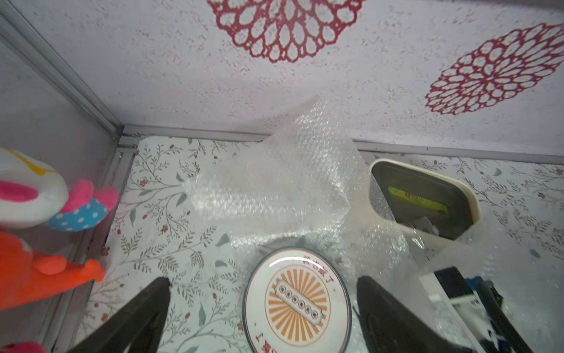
1. Given the spot at pixel (349, 46) and the spot at pixel (253, 300), return the one closer to the camera.
spot at pixel (349, 46)
2. How far does the spot at pixel (75, 98) lie from the point of view of this shot in metres? Digits only.
0.375
3. Compare the depth of the spot at pixel (77, 87) and the spot at pixel (73, 189); which is closer to the camera?
spot at pixel (73, 189)
